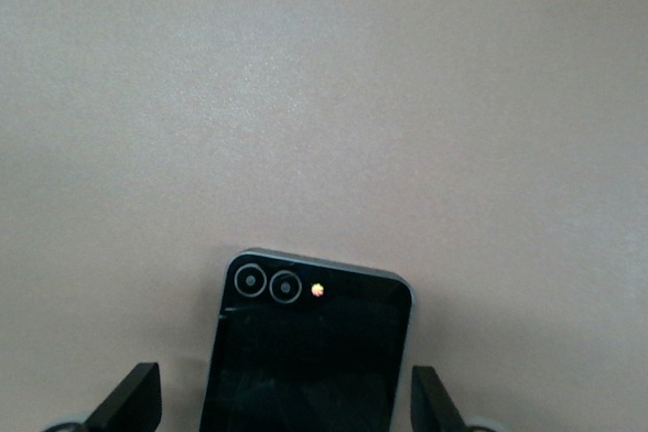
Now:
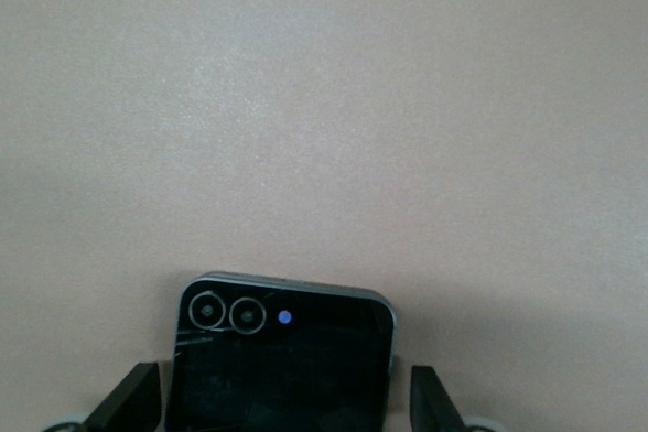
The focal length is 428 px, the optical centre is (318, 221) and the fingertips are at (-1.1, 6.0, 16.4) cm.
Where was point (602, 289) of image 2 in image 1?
[592, 281]
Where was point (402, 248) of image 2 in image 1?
[419, 236]
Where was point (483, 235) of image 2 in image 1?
[491, 228]
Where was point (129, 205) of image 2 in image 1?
[178, 184]
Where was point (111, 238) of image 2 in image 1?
[161, 213]
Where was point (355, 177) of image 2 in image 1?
[381, 171]
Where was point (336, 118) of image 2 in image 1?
[368, 117]
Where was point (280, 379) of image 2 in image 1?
[308, 346]
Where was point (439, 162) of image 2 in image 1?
[456, 162]
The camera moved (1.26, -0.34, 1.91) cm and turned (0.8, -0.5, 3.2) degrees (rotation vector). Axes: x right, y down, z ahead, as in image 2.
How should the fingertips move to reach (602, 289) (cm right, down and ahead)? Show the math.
In image 1: (592, 281)
Lens distortion: small
With the camera's turn undone = (592, 281) rotated by (-0.8, 0.5, -3.2) degrees = (601, 272)
Shift in y = 272 - 289 = -17 px
Pixels from centre = 272 - 221 = 51 px
Depth = (focal length × move down - pixels from centre × move ahead) / shift = (428 × (-0.34) - 51 × 1.91) / (-17) = (-145.52 - 97.41) / (-17) = -242.93 / (-17) = 14.3 cm
Right of the camera = (x - centre x) × depth / focal length = (602 - 318) × 14.3 / 428 = 9.5 cm
Down from the camera = (y - centre y) × depth / focal length = (289 - 221) × 14.3 / 428 = 2.3 cm
From the fingertips = (right, down, depth) - fingertips = (9.5, 2.3, 14.3) - (-1.1, 6.0, 16.4) = (10.6, -3.7, -2.1) cm
Between the fingers? no
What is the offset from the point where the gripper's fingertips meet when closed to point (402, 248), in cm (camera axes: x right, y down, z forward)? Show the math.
In image 1: (419, 236)
Lens distortion: small
With the camera's turn undone = (419, 236) rotated by (-0.8, 0.5, -3.2) degrees = (424, 236)
Shift in x = 424 - 402 = 22 px
Pixels from centre = 424 - 318 = 106 px
Depth = (focal length × move right - pixels from centre × move ahead) / shift = (428 × 1.26 - 106 × 1.91) / 22 = (539.28 - 202.46) / 22 = 336.82 / 22 = 15.3 cm
Right of the camera = (x - centre x) × depth / focal length = (402 - 318) × 15.3 / 428 = 3.0 cm
Down from the camera = (y - centre y) × depth / focal length = (248 - 221) × 15.3 / 428 = 1.0 cm
From the fingertips = (right, down, depth) - fingertips = (3.0, 1.0, 15.3) - (-1.1, 6.0, 16.4) = (4.1, -5.0, -1.1) cm
Between the fingers? no
